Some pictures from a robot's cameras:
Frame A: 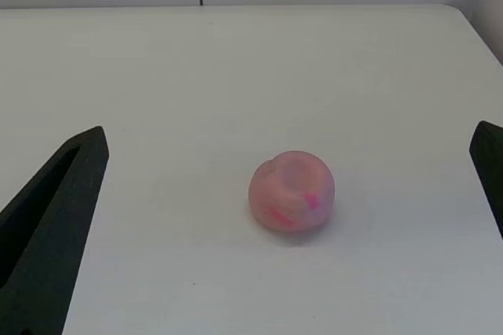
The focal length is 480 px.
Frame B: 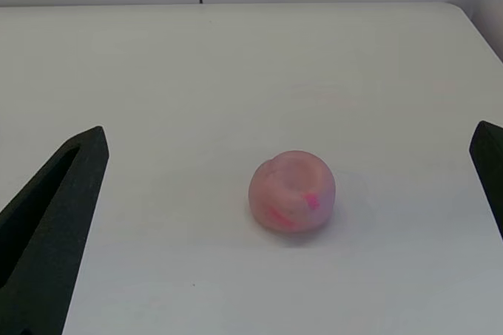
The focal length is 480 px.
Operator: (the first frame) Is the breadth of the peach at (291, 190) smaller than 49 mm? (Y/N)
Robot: N.
